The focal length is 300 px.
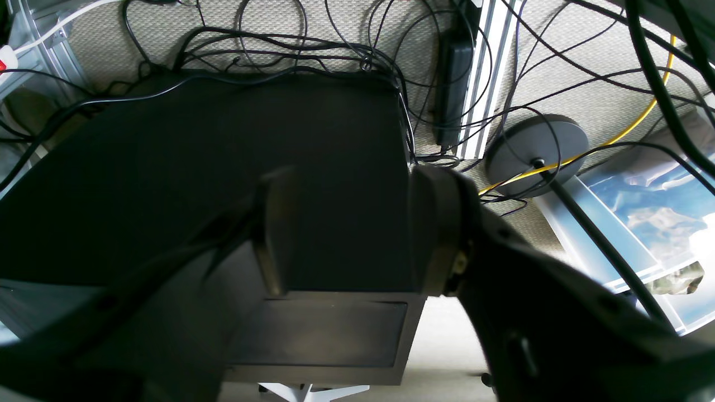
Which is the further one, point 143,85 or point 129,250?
point 143,85

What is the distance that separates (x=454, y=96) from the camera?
0.579 metres

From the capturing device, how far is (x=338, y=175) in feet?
1.137

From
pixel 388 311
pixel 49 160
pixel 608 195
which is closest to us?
pixel 388 311

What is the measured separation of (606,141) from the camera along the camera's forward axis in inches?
27.94

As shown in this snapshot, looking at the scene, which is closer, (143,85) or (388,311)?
(388,311)

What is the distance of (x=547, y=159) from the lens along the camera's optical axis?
0.713 metres

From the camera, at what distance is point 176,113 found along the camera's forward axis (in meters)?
0.454

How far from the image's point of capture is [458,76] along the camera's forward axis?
0.551m

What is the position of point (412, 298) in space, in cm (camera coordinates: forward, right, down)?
(24.7, 4.0, 7.7)

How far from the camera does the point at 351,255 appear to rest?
0.865 feet

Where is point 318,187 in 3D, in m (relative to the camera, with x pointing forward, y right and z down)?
(0.329, -0.049, -0.018)

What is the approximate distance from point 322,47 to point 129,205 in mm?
429

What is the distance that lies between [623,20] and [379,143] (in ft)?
1.805

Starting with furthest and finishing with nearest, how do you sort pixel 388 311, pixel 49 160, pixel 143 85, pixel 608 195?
1. pixel 608 195
2. pixel 143 85
3. pixel 49 160
4. pixel 388 311

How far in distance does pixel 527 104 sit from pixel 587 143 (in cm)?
18.7

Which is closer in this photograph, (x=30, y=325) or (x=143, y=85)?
(x=30, y=325)

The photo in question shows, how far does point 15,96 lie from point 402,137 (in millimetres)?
730

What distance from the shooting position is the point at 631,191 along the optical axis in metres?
0.776

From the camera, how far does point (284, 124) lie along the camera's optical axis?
436mm

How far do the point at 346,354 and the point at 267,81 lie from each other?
48.1cm

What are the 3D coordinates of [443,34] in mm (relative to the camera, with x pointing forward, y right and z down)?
(550, 146, -310)

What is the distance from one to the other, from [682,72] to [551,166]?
33.1 centimetres
